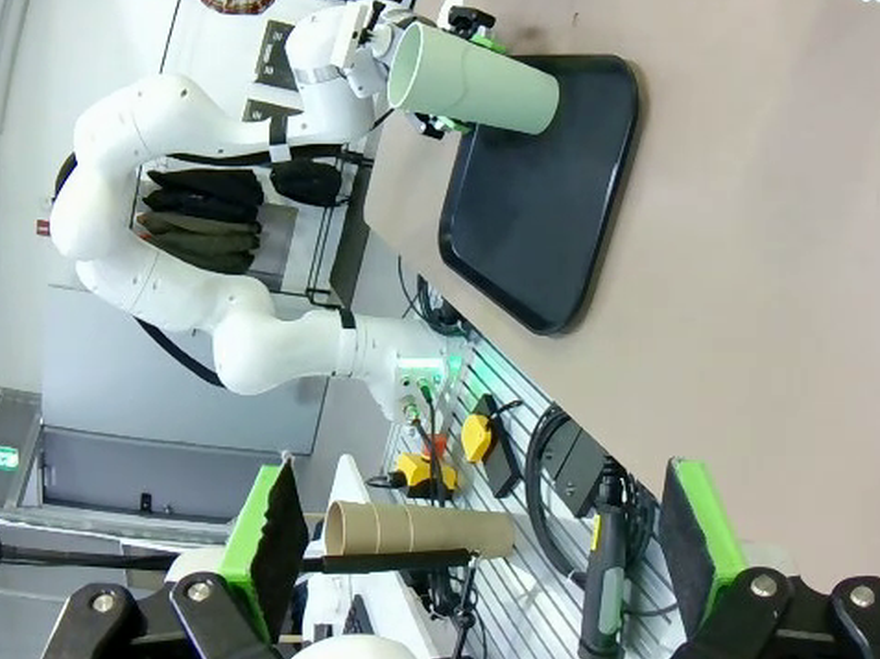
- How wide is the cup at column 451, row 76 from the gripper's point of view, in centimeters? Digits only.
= 7.4
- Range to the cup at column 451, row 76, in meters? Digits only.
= 0.592
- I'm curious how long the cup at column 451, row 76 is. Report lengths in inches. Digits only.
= 6.7
